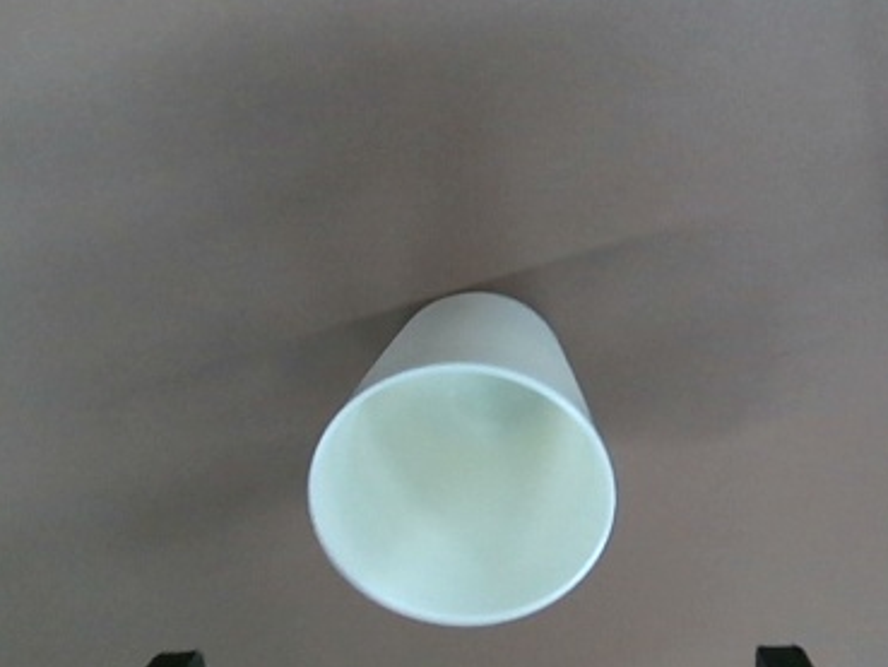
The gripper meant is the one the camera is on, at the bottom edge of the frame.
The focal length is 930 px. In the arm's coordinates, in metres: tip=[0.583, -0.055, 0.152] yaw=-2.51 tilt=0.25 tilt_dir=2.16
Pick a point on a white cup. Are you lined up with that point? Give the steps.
White cup: at (458, 487)
Where the gripper would land: (507, 343)
Gap right in the image ≈ -0.015 m
Gap up in the image ≈ -0.036 m
Image right, in the arm's axes = (cos(yaw), sin(yaw)) = (cos(-2.51), sin(-2.51)) = (-0.807, -0.590)
Image up, in the arm's axes = (-sin(yaw), cos(yaw)) = (0.590, -0.807)
Move = gap right * image right + gap up * image up = -0.015 * (-0.807, -0.590) + (-0.036) * (0.590, -0.807) = (-0.009, 0.038) m
Target = tip + move = (0.583, -0.055) + (-0.009, 0.038) = (0.574, -0.017) m
Length of the move = sqrt((-0.009)^2 + 0.038^2) = 0.039 m
Lined up (within 0.02 m)? 0.039 >= 0.02, so no
